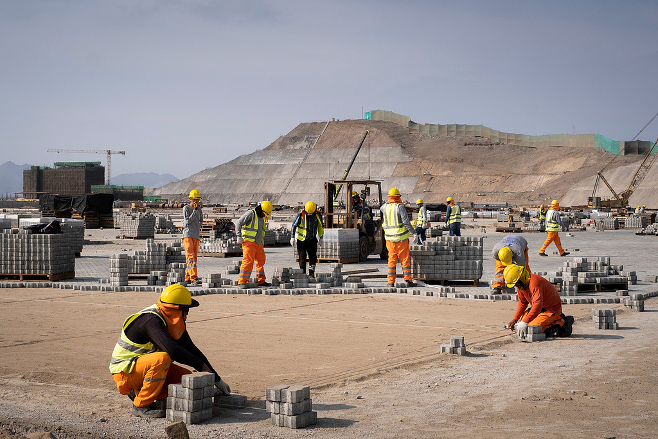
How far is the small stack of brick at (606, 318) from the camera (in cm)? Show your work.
Endpoints: (592, 318), (616, 318)
True size ≈ 33.0 cm
Size in pixels = 616 - 592 = 24 px
Focal length ≈ 640 px
Depth = focal length * true size / size in pixels = 640 * 33.0 / 24 = 880.0 cm
